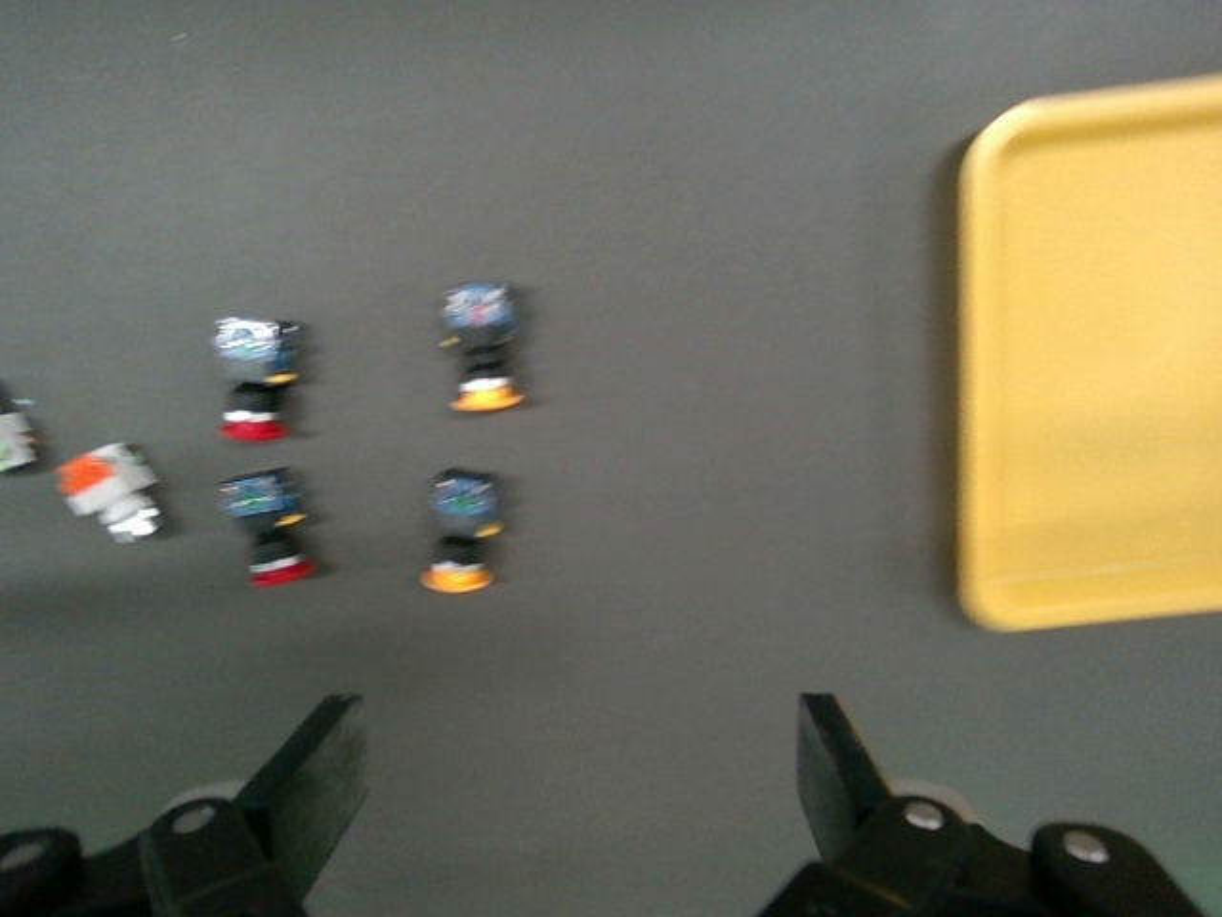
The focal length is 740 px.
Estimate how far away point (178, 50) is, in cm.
44.2
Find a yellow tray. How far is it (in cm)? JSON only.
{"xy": [1093, 190], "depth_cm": 45.0}
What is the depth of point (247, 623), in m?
0.537
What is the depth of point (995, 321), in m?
0.470
